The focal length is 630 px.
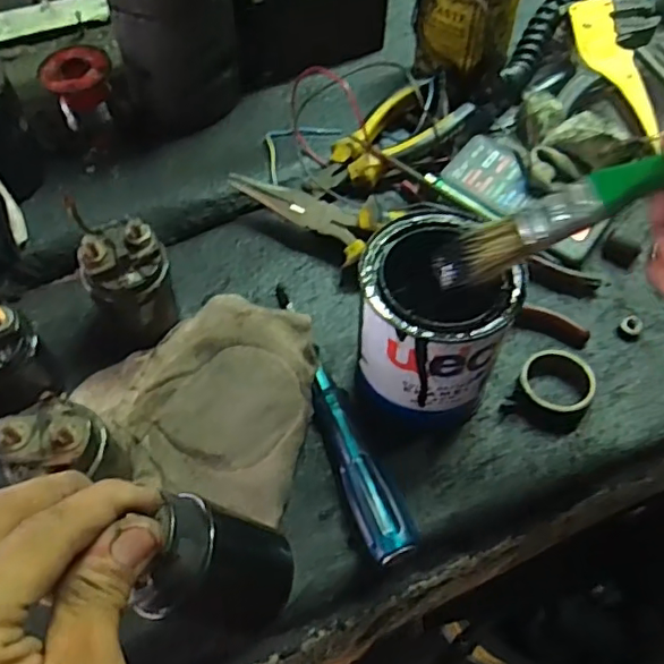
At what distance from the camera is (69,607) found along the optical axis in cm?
21.2

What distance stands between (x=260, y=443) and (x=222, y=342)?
69mm

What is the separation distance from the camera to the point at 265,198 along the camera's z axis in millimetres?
448

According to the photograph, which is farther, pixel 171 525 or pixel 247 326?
pixel 247 326

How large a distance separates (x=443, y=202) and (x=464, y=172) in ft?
0.097

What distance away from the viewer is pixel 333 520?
0.355 m

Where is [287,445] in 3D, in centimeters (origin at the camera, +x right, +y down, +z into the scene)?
(-2.5, 6.5, 36.0)

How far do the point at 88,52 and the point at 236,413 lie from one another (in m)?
0.309

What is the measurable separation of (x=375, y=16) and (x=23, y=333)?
399mm

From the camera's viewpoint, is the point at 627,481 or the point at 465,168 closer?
the point at 627,481

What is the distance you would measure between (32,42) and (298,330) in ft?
1.302

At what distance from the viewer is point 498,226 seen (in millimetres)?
301

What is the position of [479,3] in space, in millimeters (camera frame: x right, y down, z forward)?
(106, -235, 453)

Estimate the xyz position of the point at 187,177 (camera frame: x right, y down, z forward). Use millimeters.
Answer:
(-111, -119, 484)

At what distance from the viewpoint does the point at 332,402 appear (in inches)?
14.83

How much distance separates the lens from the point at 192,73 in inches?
18.74

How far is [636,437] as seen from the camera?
0.379m

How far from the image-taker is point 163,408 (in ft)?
1.258

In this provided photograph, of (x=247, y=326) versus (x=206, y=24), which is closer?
(x=247, y=326)

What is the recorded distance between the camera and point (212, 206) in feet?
1.569

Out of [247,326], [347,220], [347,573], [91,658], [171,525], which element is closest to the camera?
[91,658]

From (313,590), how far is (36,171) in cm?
36.2

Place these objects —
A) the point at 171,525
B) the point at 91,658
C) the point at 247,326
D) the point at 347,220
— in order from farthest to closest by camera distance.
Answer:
1. the point at 347,220
2. the point at 247,326
3. the point at 171,525
4. the point at 91,658
